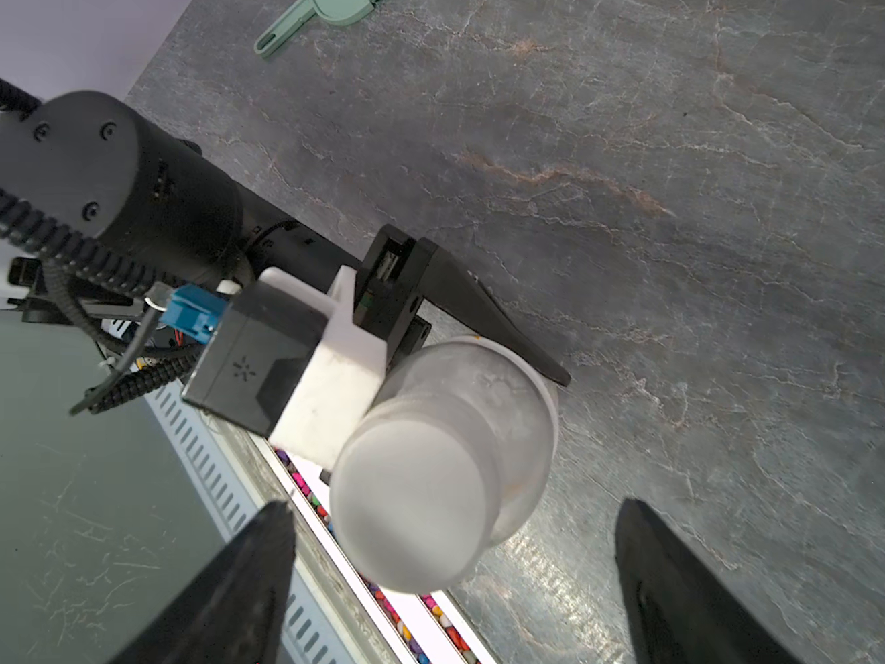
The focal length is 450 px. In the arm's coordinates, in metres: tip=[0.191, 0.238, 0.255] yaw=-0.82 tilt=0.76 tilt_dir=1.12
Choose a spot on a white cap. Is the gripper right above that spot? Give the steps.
White cap: pixel (418, 473)
Going straight down, the gripper lands at: (466, 519)
Offset right in the picture ≈ -0.011 m
Offset up in the picture ≈ 0.009 m
Picture right, in the arm's axes = (cos(yaw), sin(yaw)) = (cos(-0.82), sin(-0.82)) = (0.682, -0.731)
Picture up, in the arm's axes = (-sin(yaw), cos(yaw)) = (0.731, 0.682)
Move = offset right × picture right + offset up × picture up = -0.011 × (0.682, -0.731) + 0.009 × (0.731, 0.682) = (-0.001, 0.014) m
Target = tip + move = (0.191, 0.238) + (-0.001, 0.014) = (0.190, 0.252) m
Length of the move = √((-0.001)² + 0.014²) = 0.014 m
Lined up (within 0.02 m)? 0.014 < 0.02, so yes
